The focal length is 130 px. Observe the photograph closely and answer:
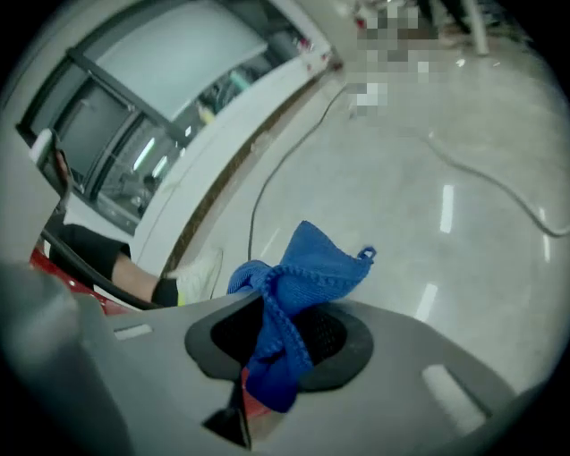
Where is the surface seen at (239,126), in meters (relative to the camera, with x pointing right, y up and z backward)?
(-0.344, 0.769, -0.850)

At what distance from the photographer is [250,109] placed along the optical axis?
84.7 centimetres

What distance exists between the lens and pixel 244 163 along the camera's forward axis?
0.919 m

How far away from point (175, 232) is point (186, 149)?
22.41 inches

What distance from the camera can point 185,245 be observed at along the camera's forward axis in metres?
0.845

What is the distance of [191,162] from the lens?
748 millimetres

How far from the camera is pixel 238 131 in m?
0.858

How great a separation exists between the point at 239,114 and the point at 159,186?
78.2cm

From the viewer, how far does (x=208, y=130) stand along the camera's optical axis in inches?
29.50

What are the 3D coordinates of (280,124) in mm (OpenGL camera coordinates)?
(-36, 900, -1006)

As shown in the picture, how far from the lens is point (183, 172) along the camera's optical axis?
2.424 feet

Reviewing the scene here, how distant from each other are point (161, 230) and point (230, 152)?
0.736 meters

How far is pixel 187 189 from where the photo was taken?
77.9cm

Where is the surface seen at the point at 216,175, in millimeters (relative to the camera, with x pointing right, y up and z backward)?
(-489, 371, -863)

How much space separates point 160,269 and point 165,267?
0.044m

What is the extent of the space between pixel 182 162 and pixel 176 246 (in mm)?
585

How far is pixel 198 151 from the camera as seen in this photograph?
754mm
